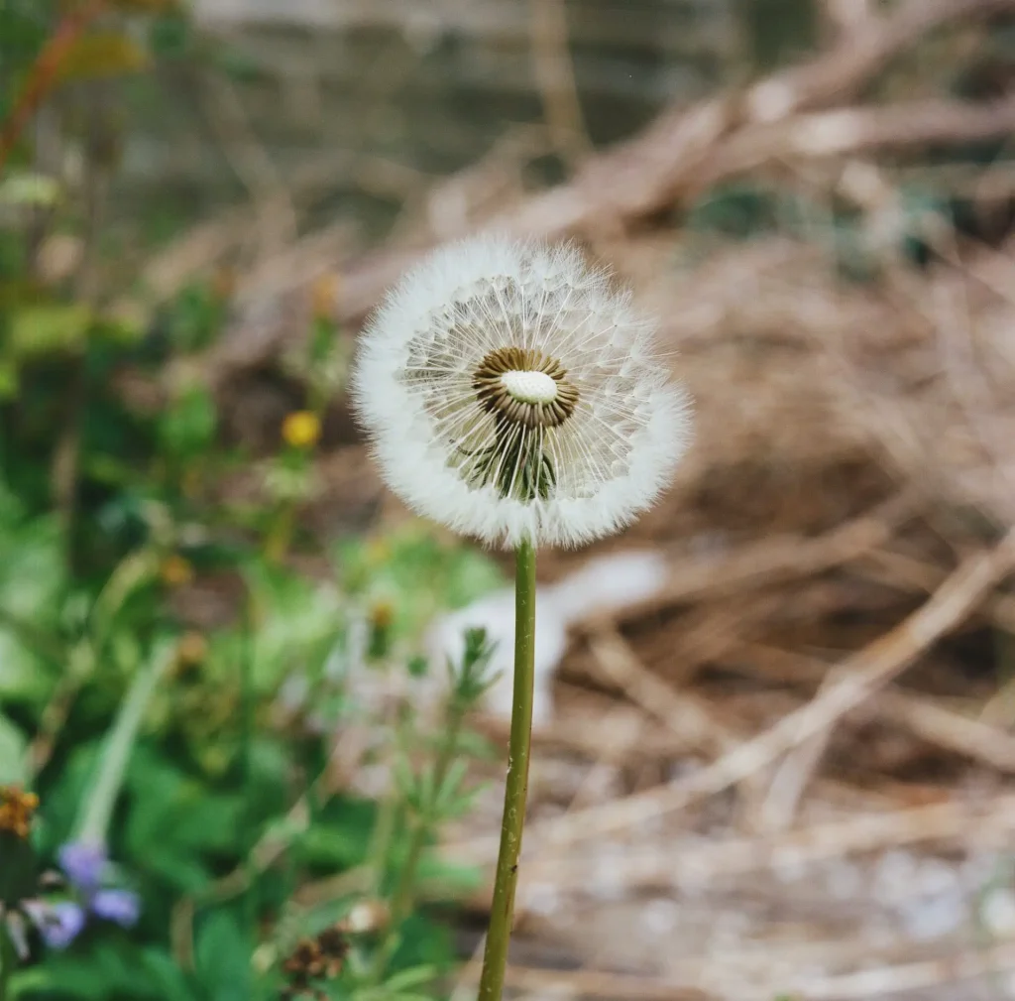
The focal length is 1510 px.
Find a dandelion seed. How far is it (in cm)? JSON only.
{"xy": [517, 395], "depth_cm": 18.3}
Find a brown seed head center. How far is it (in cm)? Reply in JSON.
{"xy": [516, 375], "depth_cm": 18.6}
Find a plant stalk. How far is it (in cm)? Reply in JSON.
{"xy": [121, 749], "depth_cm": 30.5}
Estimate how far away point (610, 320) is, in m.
0.20
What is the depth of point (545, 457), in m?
0.19
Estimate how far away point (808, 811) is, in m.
0.41
